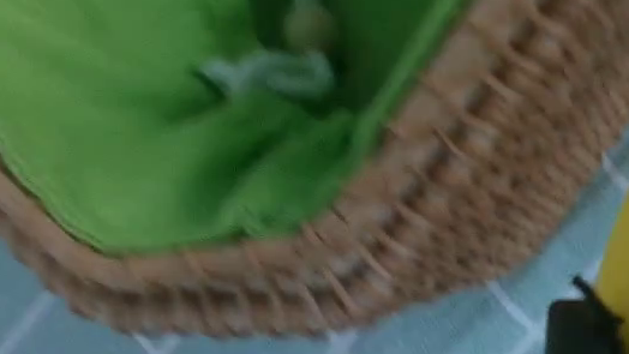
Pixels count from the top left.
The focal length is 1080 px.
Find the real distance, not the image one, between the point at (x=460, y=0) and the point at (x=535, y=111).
3.4 centimetres
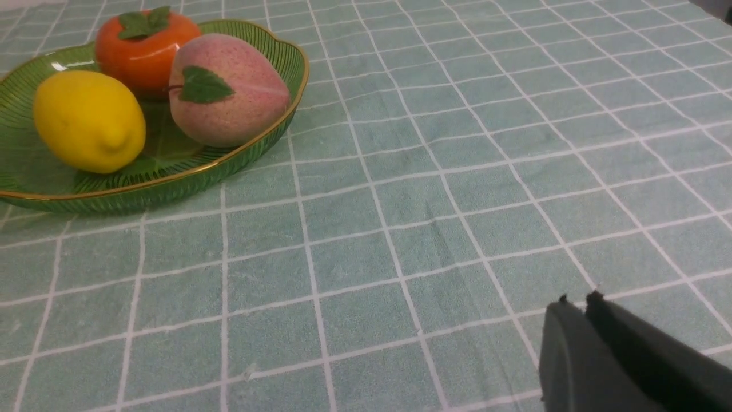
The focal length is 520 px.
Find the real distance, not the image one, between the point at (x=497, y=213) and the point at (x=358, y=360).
13.1 centimetres
